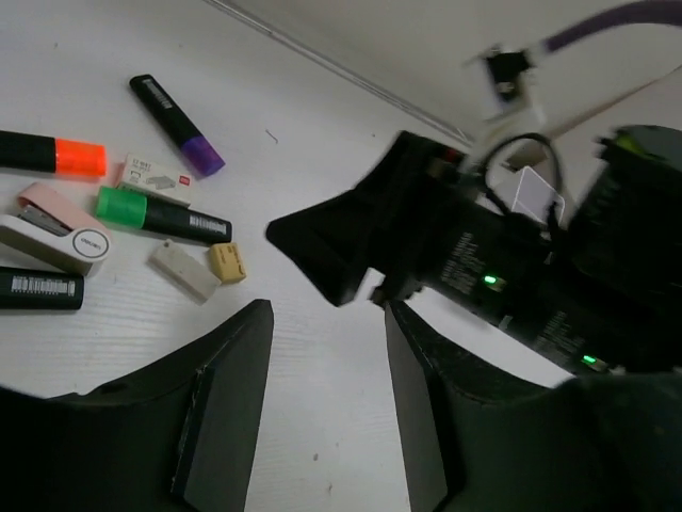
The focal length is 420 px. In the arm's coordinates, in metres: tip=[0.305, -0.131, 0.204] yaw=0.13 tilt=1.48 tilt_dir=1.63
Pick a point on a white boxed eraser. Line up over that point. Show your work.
White boxed eraser: pixel (143, 176)
Where the gripper would land: (160, 409)
Error right in the picture ~ -0.057 m
Error up in the picture ~ 0.165 m
Picture right, in the arm's axes = (cos(yaw), sin(yaw)) = (cos(0.13), sin(0.13)) = (0.992, 0.130)
Picture up, in the arm's axes = (-sin(yaw), cos(yaw)) = (-0.130, 0.992)
Move = error right * picture right + error up * picture up = -0.057 * (0.992, 0.130) + 0.165 * (-0.130, 0.992) = (-0.078, 0.156) m
Goal = tip + move = (0.305, -0.131) + (-0.078, 0.156) = (0.227, 0.025) m
Length of the move = sqrt((-0.078)**2 + 0.156**2) = 0.174 m
Lined up already (within 0.02 m)? 0.174 >= 0.02, so no
